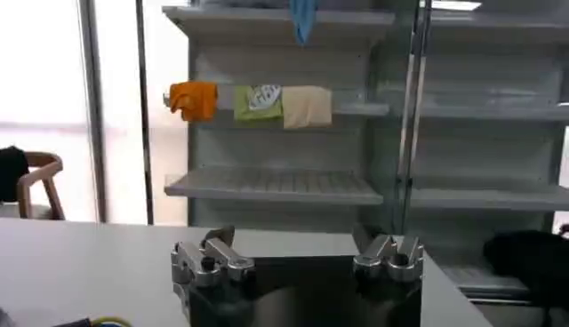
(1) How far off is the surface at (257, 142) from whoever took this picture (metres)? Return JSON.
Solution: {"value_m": 1.55}
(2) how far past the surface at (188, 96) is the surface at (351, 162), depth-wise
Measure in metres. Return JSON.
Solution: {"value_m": 0.40}
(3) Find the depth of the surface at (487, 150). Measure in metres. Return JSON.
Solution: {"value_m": 1.51}
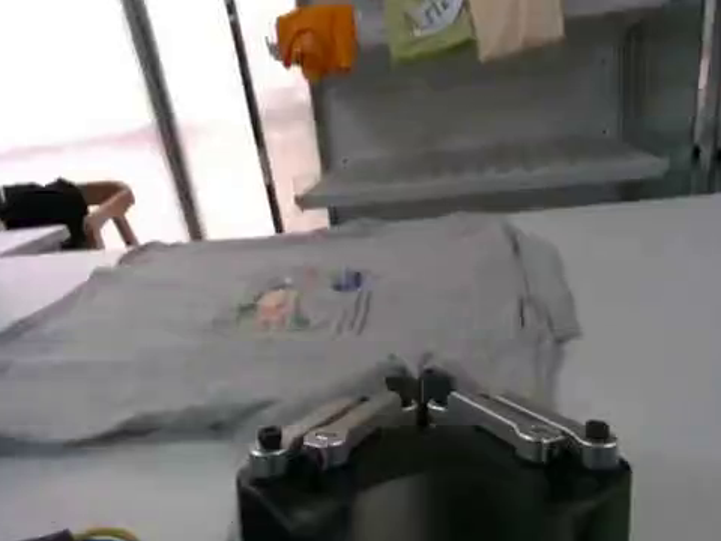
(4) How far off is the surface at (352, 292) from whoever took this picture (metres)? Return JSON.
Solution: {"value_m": 0.51}
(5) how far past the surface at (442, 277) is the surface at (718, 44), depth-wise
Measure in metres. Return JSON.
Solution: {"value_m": 0.38}
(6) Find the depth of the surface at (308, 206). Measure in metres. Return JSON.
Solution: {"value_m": 1.30}
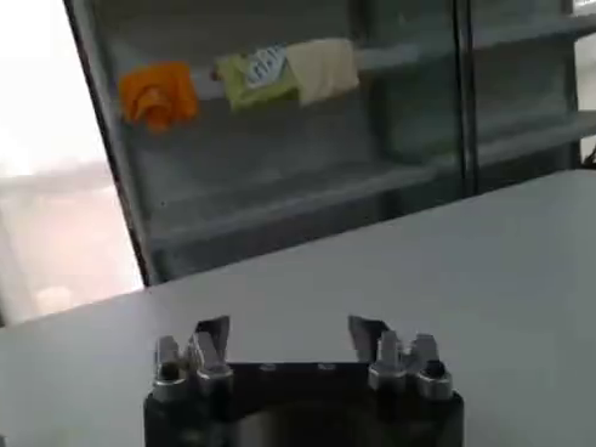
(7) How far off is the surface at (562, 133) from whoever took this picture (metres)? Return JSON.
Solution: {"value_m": 1.47}
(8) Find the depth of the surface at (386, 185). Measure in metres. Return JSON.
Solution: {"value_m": 1.23}
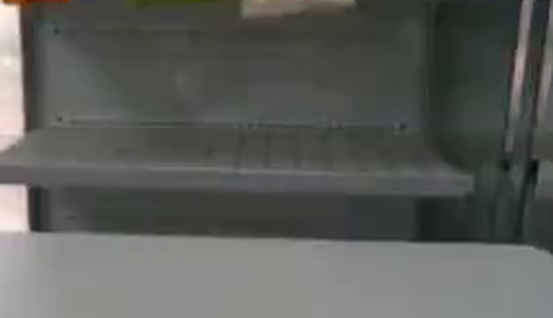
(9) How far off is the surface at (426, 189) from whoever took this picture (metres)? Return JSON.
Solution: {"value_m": 1.17}
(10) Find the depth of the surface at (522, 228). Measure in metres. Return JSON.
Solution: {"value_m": 1.07}
